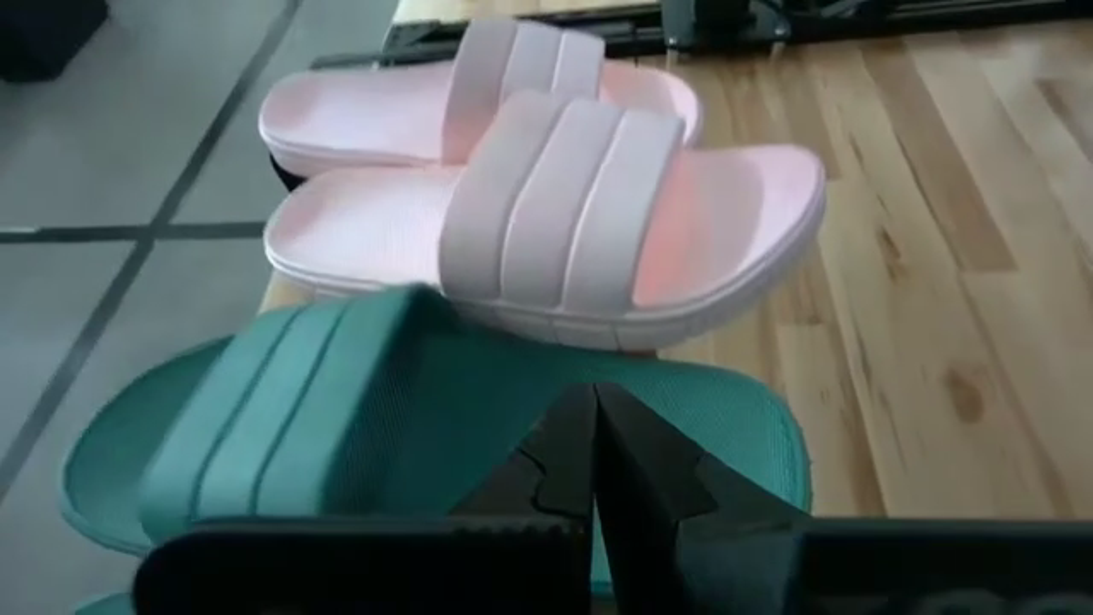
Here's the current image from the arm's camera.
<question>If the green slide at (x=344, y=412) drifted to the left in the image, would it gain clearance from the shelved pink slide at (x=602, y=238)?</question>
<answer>yes</answer>
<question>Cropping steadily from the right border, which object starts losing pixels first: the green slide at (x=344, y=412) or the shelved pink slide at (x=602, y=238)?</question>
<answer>the shelved pink slide</answer>
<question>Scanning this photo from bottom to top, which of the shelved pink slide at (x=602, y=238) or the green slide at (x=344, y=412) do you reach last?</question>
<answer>the shelved pink slide</answer>
